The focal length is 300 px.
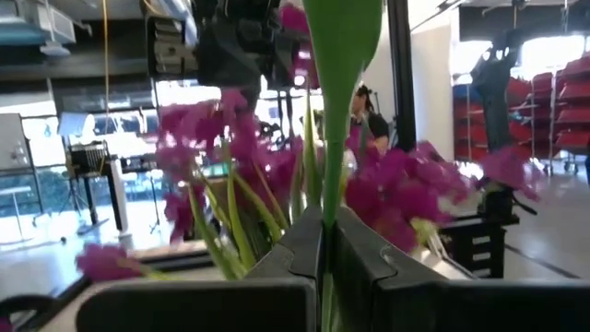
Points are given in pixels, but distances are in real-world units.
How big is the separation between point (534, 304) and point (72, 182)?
14.551ft

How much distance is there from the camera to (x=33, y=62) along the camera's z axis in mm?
3698

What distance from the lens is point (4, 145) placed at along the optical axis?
358.5cm

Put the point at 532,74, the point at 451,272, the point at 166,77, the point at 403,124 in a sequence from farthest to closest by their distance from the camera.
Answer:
the point at 532,74 → the point at 403,124 → the point at 451,272 → the point at 166,77

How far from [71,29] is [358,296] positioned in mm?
4902

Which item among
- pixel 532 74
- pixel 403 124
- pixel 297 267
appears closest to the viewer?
pixel 297 267

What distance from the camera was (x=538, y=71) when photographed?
4231 millimetres

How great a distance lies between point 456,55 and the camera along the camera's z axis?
157.21 inches

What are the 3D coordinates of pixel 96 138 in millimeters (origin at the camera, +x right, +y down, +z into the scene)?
(-2562, -381, 3758)

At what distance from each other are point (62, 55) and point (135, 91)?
0.946 metres

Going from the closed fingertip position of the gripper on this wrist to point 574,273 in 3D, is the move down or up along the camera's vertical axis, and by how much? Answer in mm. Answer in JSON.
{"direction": "down", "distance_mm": 715}

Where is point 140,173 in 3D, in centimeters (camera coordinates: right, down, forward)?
(-192.4, 6.1, 363.1)

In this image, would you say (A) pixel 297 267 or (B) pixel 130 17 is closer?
(A) pixel 297 267

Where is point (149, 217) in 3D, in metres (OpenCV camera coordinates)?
(-1.840, 0.600, 3.687)

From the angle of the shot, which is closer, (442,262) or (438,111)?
(442,262)

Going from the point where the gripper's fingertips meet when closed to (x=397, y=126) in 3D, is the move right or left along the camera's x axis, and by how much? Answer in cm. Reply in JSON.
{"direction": "right", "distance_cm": 21.4}

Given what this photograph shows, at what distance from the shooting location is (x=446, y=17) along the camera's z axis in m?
3.930

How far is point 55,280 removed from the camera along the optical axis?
2444mm

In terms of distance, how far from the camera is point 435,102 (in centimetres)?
409.2

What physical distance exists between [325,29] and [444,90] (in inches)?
180.05

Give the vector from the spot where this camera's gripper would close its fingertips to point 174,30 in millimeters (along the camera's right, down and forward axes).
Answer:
(-119, -141, 152)

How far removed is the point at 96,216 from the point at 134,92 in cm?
168.4

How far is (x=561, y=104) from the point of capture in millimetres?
4047

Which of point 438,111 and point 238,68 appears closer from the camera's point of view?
point 238,68

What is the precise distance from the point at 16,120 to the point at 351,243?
195.90 inches

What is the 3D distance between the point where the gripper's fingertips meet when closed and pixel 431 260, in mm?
593

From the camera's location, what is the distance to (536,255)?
7.779 ft
